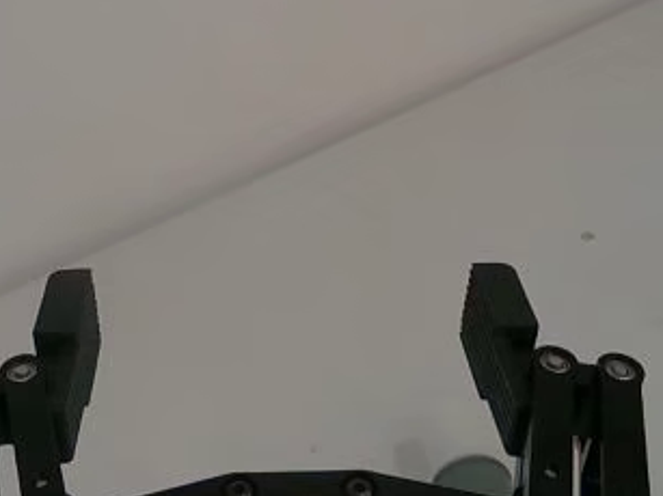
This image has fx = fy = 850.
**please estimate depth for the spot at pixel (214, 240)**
approx. 42.2 centimeters

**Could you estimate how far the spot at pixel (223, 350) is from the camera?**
approx. 35.4 centimeters

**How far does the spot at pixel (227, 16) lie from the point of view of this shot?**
approx. 42.0 centimeters

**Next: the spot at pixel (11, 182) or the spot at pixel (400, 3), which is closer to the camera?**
the spot at pixel (11, 182)

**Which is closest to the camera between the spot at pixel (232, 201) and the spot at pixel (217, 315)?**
the spot at pixel (217, 315)

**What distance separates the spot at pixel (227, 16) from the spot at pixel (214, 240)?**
approx. 11.3 centimeters

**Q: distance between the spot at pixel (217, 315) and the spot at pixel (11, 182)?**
approx. 12.4 centimeters

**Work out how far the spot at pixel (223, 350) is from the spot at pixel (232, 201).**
approx. 11.7 centimeters

